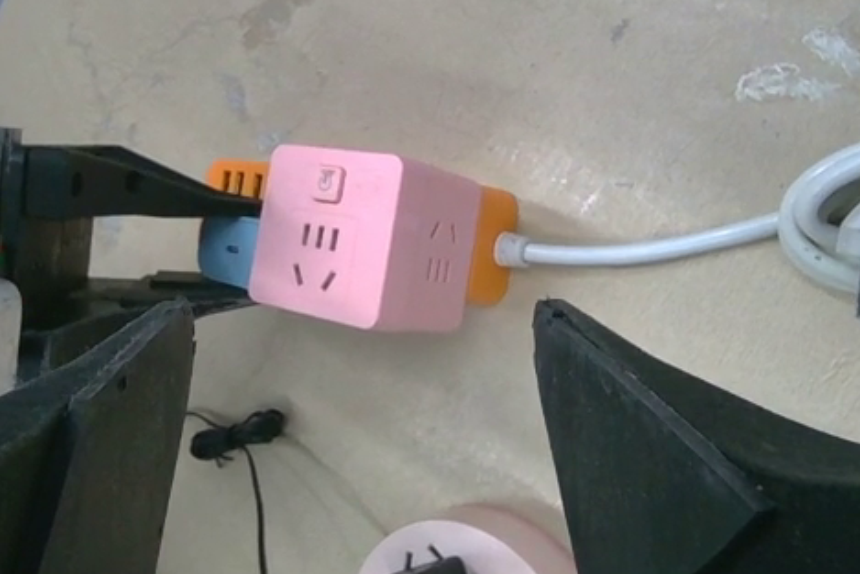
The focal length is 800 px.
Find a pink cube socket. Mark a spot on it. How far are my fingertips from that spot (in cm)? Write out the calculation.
Where the fingertips would meet: pixel (364, 313), depth ≈ 14.8 cm
Pink cube socket: pixel (367, 230), depth ≈ 26.7 cm
Forward = object depth − fingertip depth = 26.7 − 14.8 = 11.9 cm
Right of the fingertips ≈ 0.0 cm
Down from the fingertips ≈ -0.7 cm
Distance = √(forward² + right² + down²) = √(11.9² + 0.0² + (-0.7)²) = 11.9 cm
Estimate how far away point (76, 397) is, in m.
0.09
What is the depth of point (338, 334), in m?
0.38
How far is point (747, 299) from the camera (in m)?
0.28
